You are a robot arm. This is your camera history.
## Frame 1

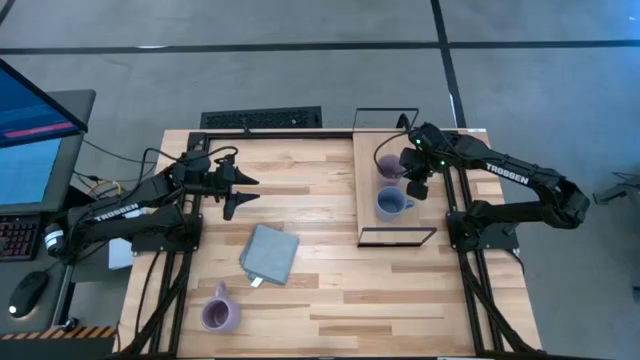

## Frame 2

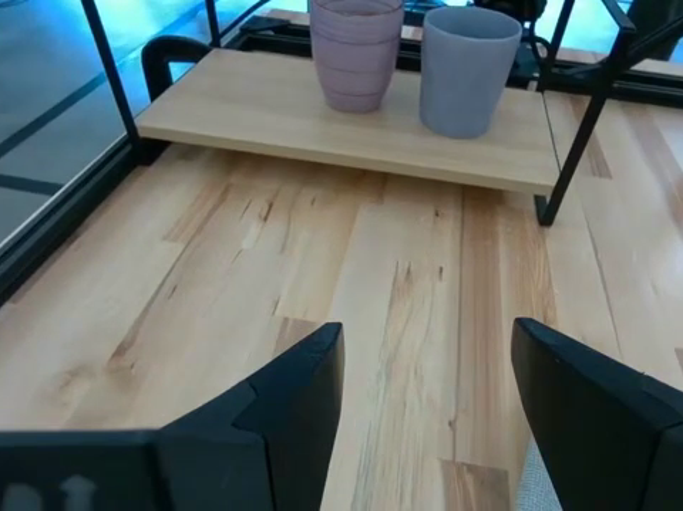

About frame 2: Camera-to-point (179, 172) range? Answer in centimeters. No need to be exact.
47 centimetres.
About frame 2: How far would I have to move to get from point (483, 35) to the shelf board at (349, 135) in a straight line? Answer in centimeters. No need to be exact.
16 centimetres.
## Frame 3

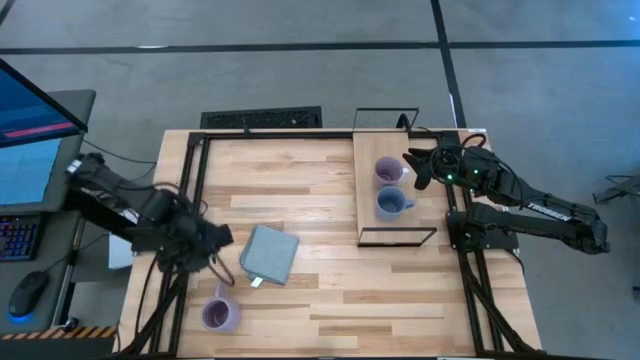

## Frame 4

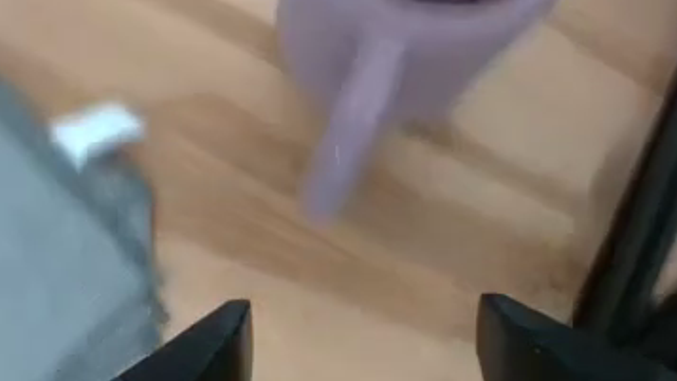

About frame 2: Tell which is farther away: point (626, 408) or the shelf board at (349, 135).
The shelf board at (349, 135).
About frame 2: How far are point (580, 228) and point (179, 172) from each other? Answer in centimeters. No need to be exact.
39 centimetres.
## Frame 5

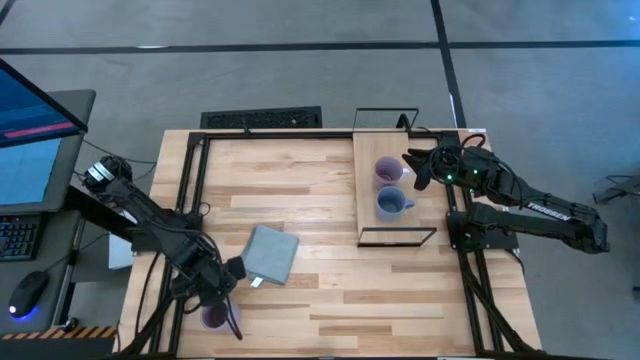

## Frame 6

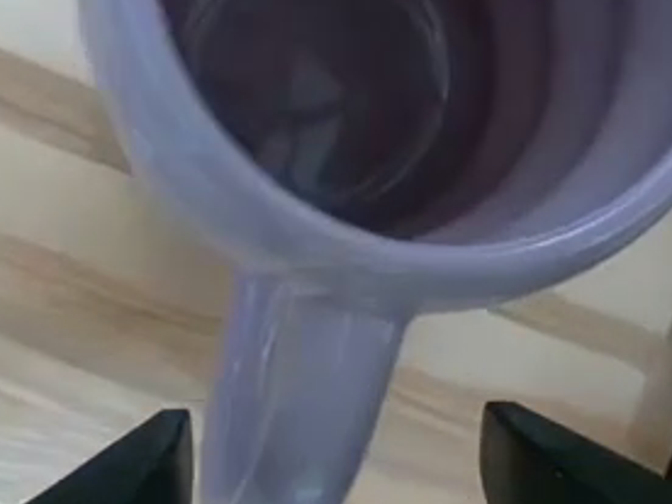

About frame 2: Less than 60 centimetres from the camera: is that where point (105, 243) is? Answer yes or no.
Yes.
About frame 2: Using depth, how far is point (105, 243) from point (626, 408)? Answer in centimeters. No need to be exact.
41 centimetres.
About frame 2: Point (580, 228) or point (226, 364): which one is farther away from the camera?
Point (580, 228).
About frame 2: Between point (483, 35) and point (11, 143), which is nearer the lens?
Point (483, 35).
